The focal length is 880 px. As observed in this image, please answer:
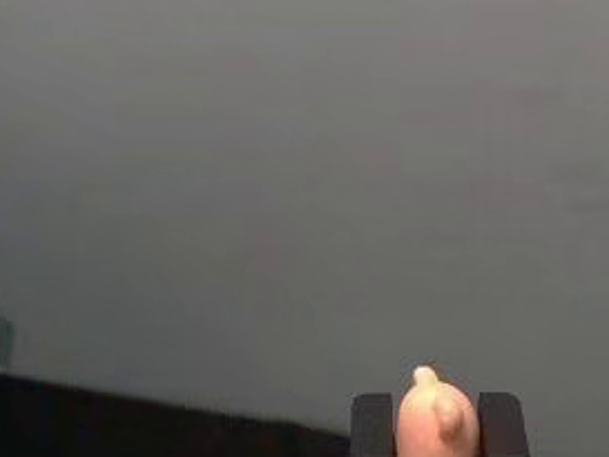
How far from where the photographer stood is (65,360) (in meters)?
0.817

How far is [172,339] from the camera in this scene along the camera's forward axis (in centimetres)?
70.3

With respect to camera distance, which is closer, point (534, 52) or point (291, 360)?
point (534, 52)

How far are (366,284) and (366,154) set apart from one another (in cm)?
8.7

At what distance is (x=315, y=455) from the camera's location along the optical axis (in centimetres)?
58.8

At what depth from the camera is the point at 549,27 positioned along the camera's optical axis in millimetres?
409

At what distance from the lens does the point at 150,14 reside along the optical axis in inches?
22.79

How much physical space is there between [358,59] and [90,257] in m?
0.335

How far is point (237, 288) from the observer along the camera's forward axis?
0.631 meters

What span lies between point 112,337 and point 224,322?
14.4 cm

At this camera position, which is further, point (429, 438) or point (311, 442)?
point (311, 442)

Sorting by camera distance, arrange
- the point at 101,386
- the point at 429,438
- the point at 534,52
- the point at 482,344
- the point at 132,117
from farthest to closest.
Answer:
the point at 101,386 > the point at 132,117 > the point at 482,344 > the point at 534,52 > the point at 429,438

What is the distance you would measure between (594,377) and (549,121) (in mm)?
146

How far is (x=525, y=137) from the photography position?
17.38 inches

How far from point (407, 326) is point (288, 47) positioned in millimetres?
184

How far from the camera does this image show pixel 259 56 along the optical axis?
0.533 m

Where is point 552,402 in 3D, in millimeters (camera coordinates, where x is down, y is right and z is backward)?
(98, 141, -497)

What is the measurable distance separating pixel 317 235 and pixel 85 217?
0.235 metres

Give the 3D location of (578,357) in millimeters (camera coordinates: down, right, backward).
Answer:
(70, 150, -474)

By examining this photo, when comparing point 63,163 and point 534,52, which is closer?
point 534,52

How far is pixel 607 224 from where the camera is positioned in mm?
432

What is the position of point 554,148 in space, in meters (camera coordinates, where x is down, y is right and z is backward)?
(-0.040, 0.126, -0.434)

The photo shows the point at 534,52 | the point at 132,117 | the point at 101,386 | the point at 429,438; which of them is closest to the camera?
the point at 429,438
